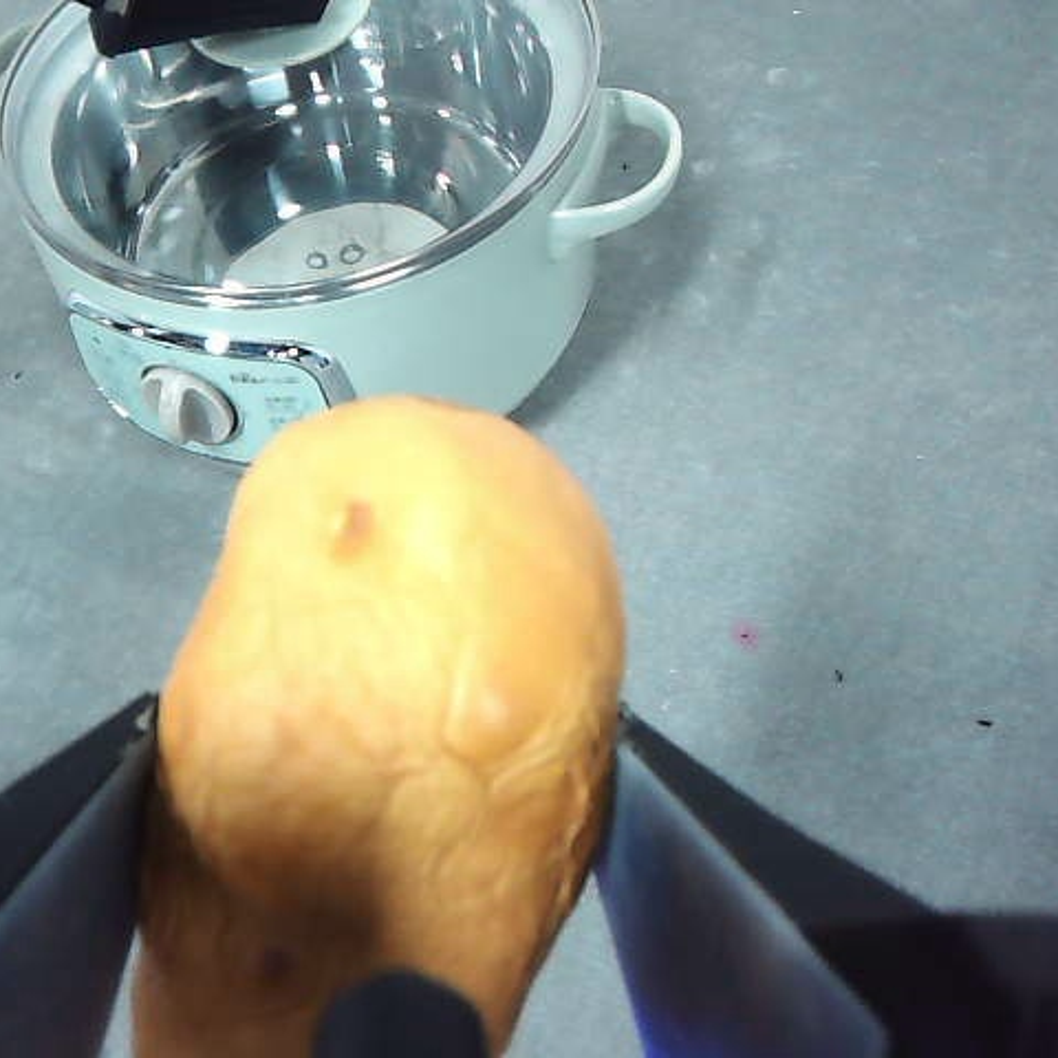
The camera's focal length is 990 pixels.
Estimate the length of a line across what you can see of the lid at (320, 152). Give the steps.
Actual span: about 22.9 cm
Edges: (5, 155), (567, 150)
Apparent span = sqrt((567 - 5)^2 + (155 - 150)^2) = 562 px
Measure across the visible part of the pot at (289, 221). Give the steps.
Actual span: about 22.7 cm
Edges: (28, 232), (619, 227)
Apparent span = sqrt((619 - 28)^2 + (232 - 227)^2) = 591 px
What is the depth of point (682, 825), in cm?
9.7
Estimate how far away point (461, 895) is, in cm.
9.4
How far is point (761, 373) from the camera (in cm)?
46.2
